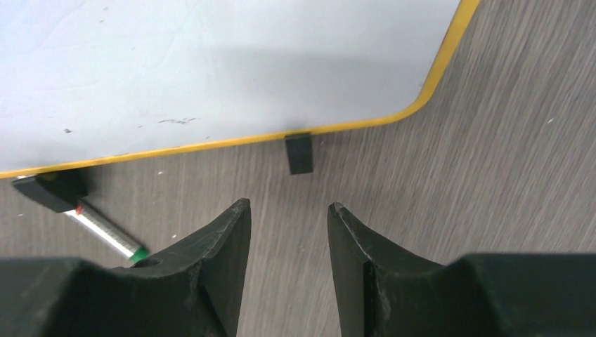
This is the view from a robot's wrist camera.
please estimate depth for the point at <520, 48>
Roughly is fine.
About 16 cm.
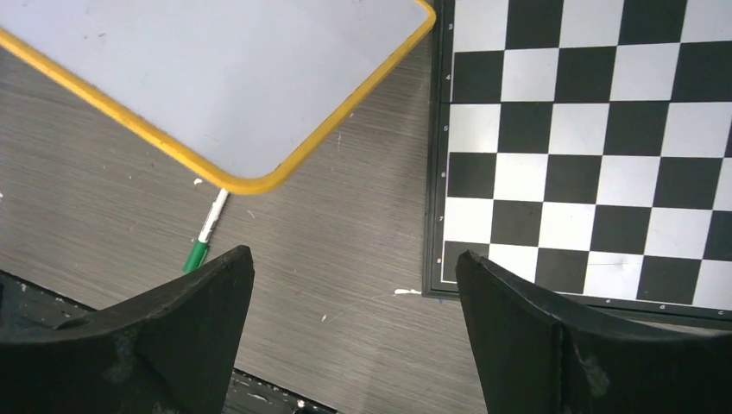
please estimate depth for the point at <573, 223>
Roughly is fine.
About 28 cm.
